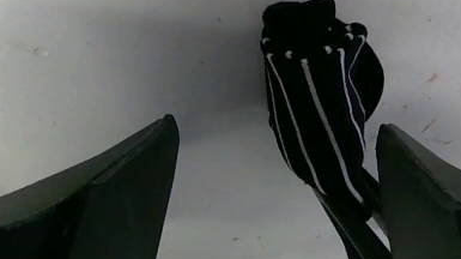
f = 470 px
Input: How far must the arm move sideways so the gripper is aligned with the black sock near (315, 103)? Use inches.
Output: right: 0.5
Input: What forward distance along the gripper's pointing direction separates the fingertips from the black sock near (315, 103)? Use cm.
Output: 0.9
